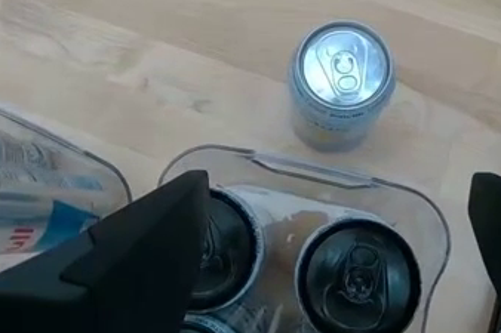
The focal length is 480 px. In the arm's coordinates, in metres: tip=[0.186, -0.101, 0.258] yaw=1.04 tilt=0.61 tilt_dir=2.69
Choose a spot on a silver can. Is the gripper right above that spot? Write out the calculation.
Silver can: pixel (343, 80)
Spot straight below the gripper: (331, 214)
Gap right in the image ≈ 0.006 m
Gap up in the image ≈ 0.072 m
Image right, in the arm's axes = (cos(yaw), sin(yaw)) = (cos(1.04), sin(1.04)) = (0.506, 0.862)
Image up, in the arm's axes = (-sin(yaw), cos(yaw)) = (-0.862, 0.506)
Move = gap right * image right + gap up * image up = 0.006 * (0.506, 0.862) + 0.072 * (-0.862, 0.506) = (-0.059, 0.042) m
Target = tip + move = (0.186, -0.101) + (-0.059, 0.042) = (0.127, -0.059) m
Length of the move = sqrt((-0.059)^2 + 0.042^2) = 0.072 m
Lined up (within 0.02 m)? 0.072 >= 0.02, so no
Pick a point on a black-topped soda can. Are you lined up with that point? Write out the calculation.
Black-topped soda can: pixel (356, 268)
Spot straight below the gripper: (331, 214)
Gap right in the image ≈ 0.009 m
Gap up in the image ≈ -0.027 m
Image right, in the arm's axes = (cos(yaw), sin(yaw)) = (cos(1.04), sin(1.04)) = (0.506, 0.862)
Image up, in the arm's axes = (-sin(yaw), cos(yaw)) = (-0.862, 0.506)
Move = gap right * image right + gap up * image up = 0.009 * (0.506, 0.862) + (-0.027) * (-0.862, 0.506) = (0.028, -0.006) m
Target = tip + move = (0.186, -0.101) + (0.028, -0.006) = (0.214, -0.107) m
Length of the move = sqrt(0.028^2 + (-0.006)^2) = 0.029 m
Lined up (within 0.02 m)? 0.029 >= 0.02, so no
